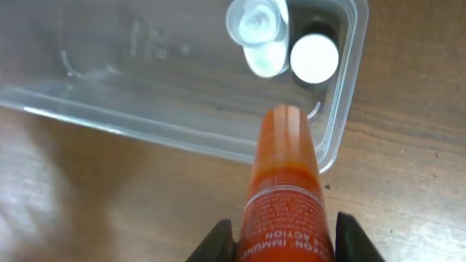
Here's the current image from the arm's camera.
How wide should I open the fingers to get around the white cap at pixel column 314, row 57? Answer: 3.1cm
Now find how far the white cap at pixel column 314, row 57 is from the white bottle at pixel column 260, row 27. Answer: 4.7cm
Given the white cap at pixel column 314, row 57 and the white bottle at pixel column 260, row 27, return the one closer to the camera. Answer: the white bottle
